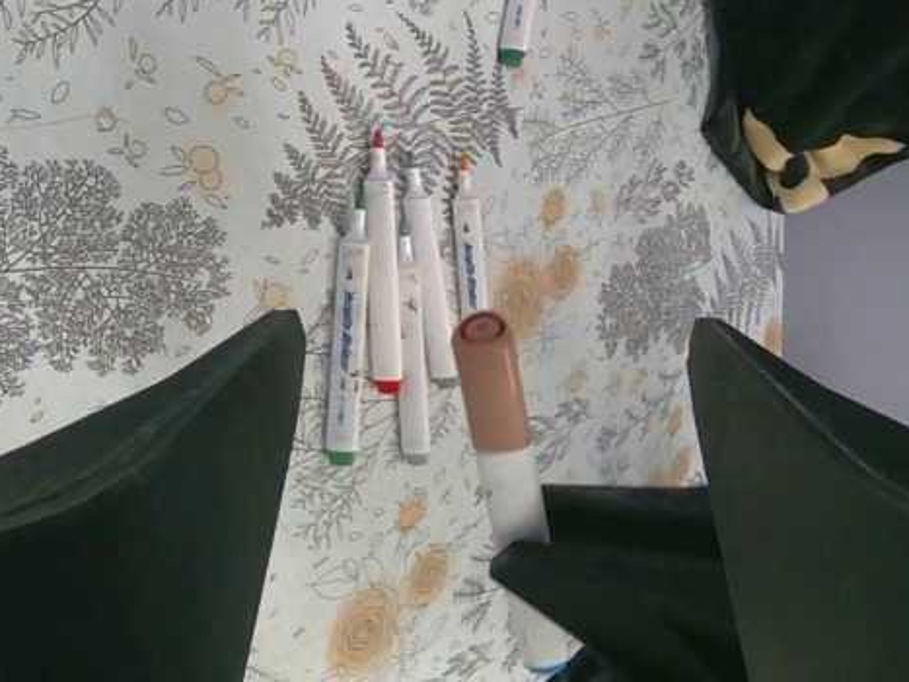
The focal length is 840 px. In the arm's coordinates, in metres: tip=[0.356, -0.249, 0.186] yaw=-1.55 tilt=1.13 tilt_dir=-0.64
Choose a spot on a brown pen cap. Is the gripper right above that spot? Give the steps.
Brown pen cap: pixel (481, 341)
Spot straight below the gripper: (50, 257)
Offset right in the picture ≈ 0.007 m
Offset up in the picture ≈ -0.005 m
Picture right, in the arm's axes = (cos(yaw), sin(yaw)) = (cos(-1.55), sin(-1.55)) = (0.021, -1.000)
Picture up, in the arm's axes = (-sin(yaw), cos(yaw)) = (1.000, 0.021)
Move = offset right × picture right + offset up × picture up = 0.007 × (0.021, -1.000) + (-0.005) × (1.000, 0.021) = (-0.005, -0.007) m
New position = tip + move = (0.356, -0.249) + (-0.005, -0.007) = (0.351, -0.256) m
Distance to move = √((-0.005)² + (-0.007)²) = 0.009 m
Lined up (within 0.02 m)? 0.009 < 0.02, so yes
